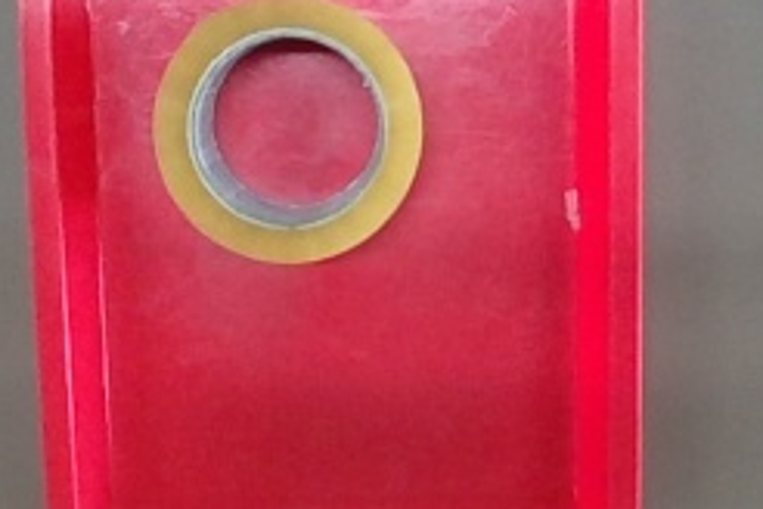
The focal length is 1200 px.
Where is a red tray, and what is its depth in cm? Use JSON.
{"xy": [302, 420], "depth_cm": 56.2}
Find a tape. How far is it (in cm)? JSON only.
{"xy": [268, 231], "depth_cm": 50.0}
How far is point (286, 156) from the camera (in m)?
0.55
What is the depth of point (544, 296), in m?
0.56
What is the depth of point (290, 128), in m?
0.55
